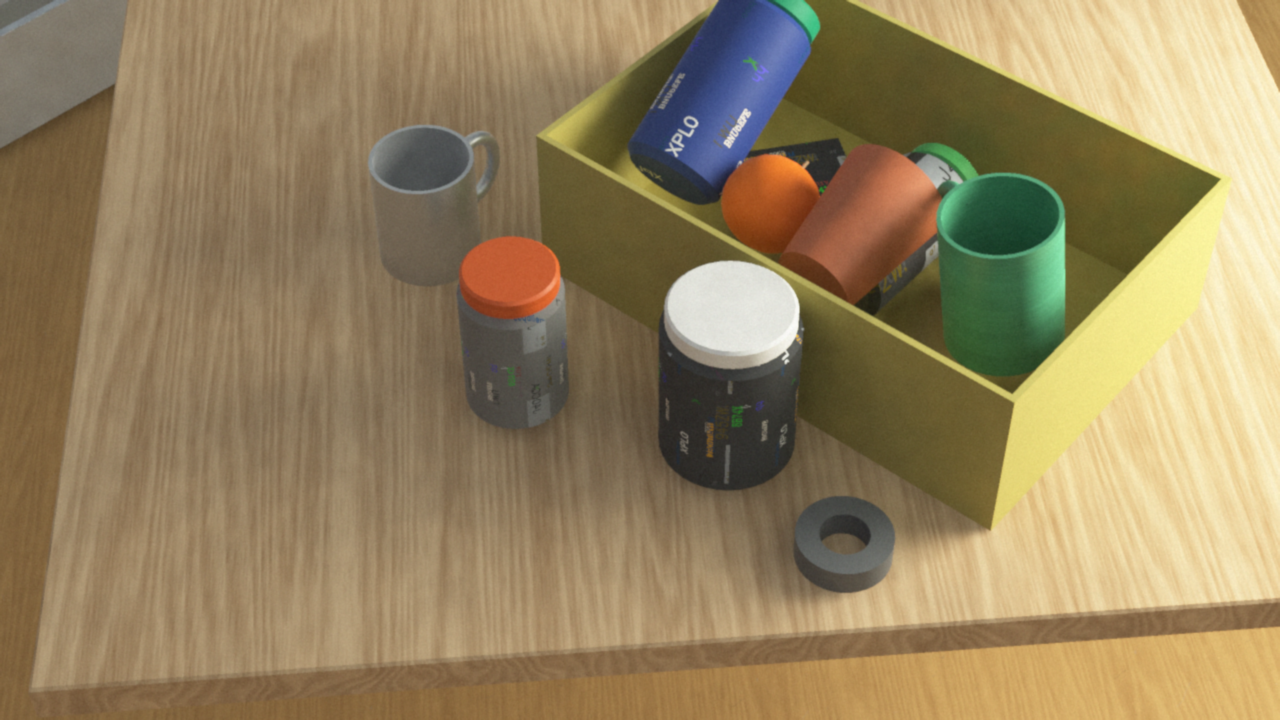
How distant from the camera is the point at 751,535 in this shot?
51.45 inches

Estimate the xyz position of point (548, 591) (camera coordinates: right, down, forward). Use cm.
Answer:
(-5.6, 14.3, 127.7)

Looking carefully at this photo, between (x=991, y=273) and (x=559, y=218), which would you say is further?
(x=559, y=218)

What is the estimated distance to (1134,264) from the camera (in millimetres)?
1454

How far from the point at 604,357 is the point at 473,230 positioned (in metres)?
0.135

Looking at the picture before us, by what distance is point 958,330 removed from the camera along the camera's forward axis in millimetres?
1321

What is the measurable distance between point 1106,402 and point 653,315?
0.310m

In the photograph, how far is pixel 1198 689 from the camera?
6.448 ft

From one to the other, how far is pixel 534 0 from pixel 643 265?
388 millimetres

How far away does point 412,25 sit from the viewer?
65.83 inches

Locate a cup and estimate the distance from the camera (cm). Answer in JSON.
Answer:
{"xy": [864, 223], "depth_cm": 131.5}

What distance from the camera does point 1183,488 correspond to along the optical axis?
133.2 centimetres

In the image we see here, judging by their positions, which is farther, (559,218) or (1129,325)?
(559,218)

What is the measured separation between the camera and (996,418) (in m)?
1.241

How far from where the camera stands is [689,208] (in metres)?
1.514

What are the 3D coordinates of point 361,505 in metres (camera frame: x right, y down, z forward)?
(-0.178, 0.093, 1.325)

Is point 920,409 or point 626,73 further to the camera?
point 626,73

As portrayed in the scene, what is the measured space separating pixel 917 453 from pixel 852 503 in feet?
0.177
